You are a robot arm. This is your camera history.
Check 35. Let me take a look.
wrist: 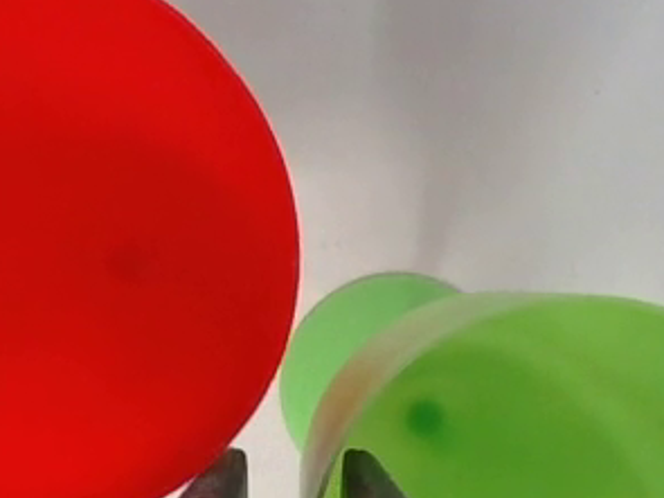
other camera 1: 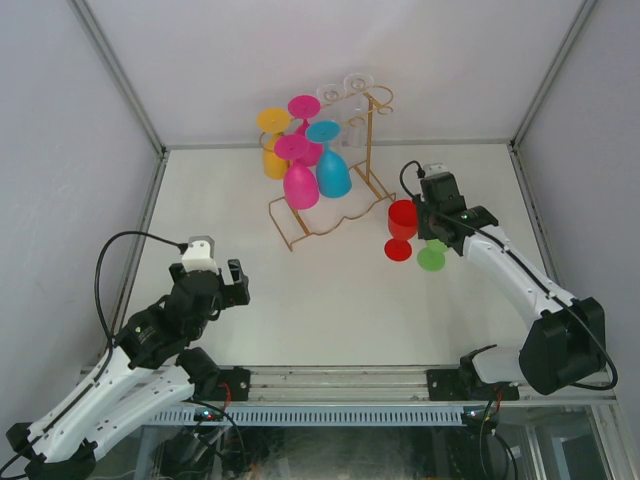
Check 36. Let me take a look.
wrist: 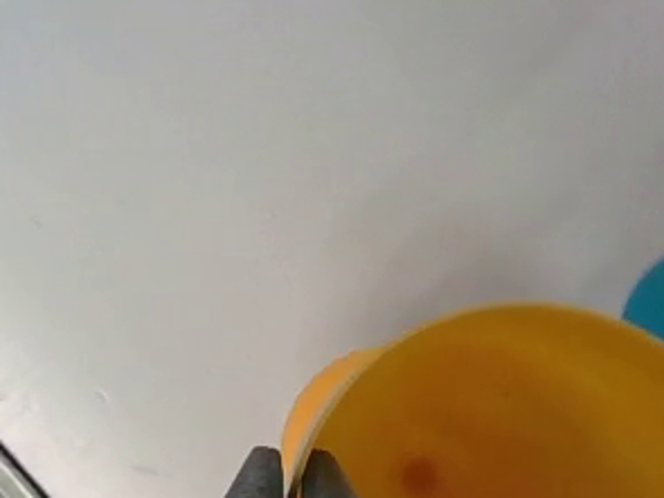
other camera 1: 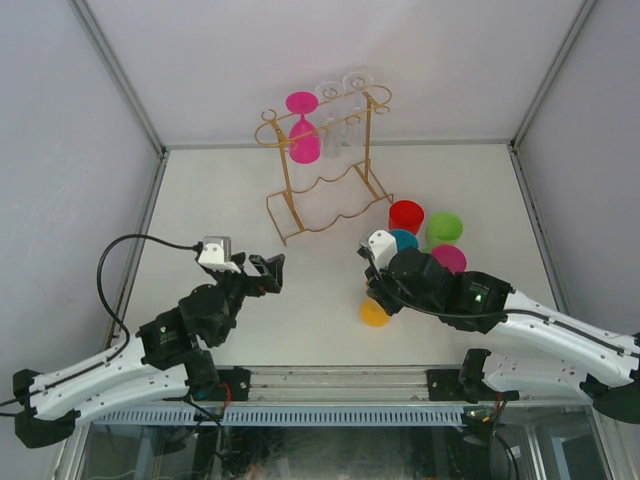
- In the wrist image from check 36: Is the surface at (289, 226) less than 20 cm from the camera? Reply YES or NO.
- NO
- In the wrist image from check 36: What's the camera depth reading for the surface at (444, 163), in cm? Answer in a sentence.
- From the look of it, the surface at (444, 163) is 35.5 cm from the camera.
